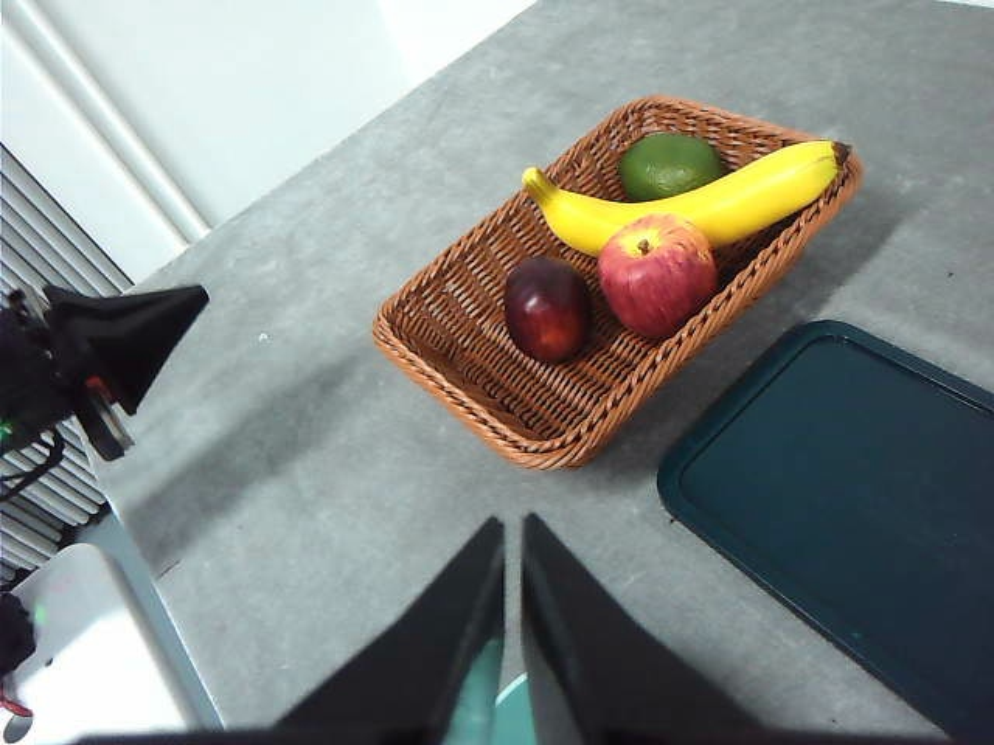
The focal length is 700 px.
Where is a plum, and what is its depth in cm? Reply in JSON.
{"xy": [547, 308], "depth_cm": 42.5}
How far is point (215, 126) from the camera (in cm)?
122.0
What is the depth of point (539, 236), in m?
0.509
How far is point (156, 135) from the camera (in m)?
1.204
